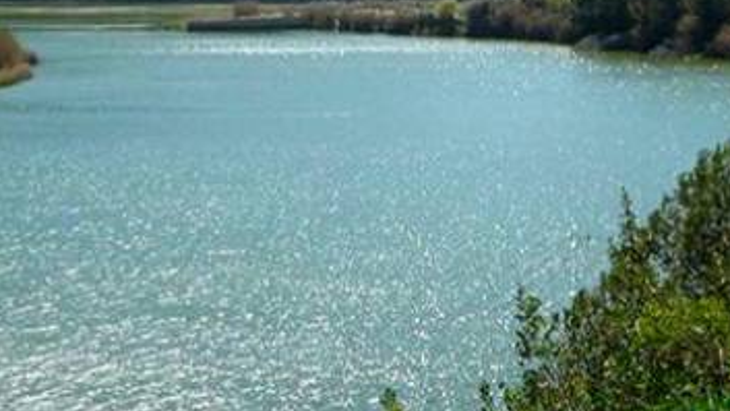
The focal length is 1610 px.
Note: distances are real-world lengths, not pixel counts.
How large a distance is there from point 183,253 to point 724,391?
39534 millimetres

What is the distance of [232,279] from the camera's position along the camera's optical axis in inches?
1938

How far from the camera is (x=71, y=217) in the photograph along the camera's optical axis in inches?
2379

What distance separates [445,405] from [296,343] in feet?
23.0

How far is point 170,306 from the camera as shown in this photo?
45.8m

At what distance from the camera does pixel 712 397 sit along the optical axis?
1367cm

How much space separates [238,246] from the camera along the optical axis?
179 feet

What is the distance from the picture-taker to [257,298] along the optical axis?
46775 mm

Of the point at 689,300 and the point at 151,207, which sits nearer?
the point at 689,300

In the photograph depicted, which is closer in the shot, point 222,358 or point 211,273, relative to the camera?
point 222,358

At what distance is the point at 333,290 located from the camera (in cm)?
4774

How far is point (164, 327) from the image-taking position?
43445 mm

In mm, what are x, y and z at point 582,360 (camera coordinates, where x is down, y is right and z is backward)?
(1867, 2611, -19289)

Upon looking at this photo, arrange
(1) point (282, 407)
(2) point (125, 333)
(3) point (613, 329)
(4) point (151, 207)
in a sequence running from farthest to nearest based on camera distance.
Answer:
1. (4) point (151, 207)
2. (2) point (125, 333)
3. (1) point (282, 407)
4. (3) point (613, 329)

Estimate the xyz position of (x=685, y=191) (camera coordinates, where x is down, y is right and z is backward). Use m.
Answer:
(-0.21, 4.66, -23.18)

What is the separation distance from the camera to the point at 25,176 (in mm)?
70909

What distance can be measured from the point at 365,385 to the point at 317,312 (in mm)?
7227

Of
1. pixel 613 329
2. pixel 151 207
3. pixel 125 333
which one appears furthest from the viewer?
pixel 151 207

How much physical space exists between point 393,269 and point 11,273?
38.6 feet

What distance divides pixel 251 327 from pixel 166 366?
13.8 feet

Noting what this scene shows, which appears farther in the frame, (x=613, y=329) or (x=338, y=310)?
(x=338, y=310)

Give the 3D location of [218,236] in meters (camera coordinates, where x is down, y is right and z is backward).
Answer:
(1.07, -5.10, -56.47)

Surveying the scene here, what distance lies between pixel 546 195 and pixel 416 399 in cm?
2813
